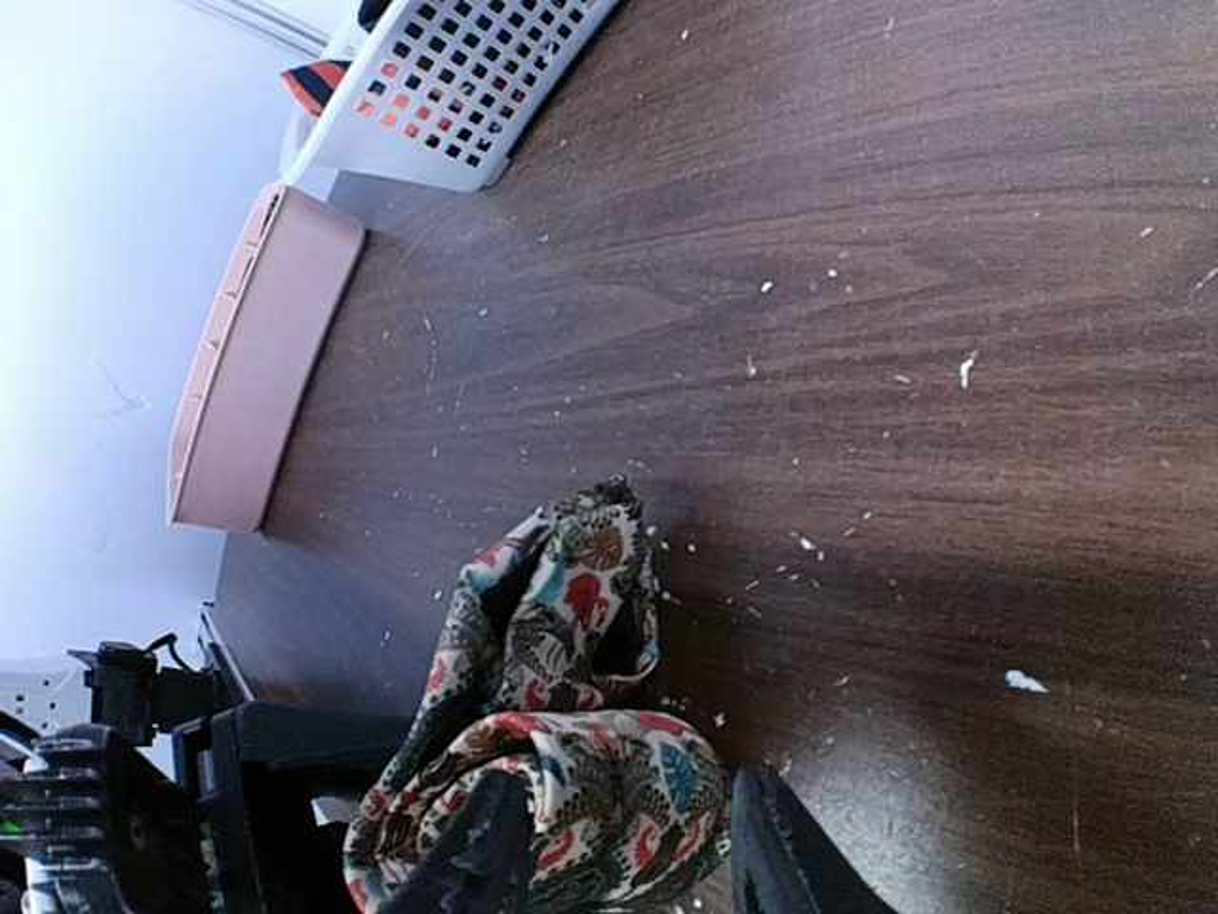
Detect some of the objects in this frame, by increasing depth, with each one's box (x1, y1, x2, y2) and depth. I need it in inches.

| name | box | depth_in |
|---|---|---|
| white plastic basket | [284, 0, 617, 192] | 10.6 |
| striped fabric | [282, 61, 350, 116] | 14.8 |

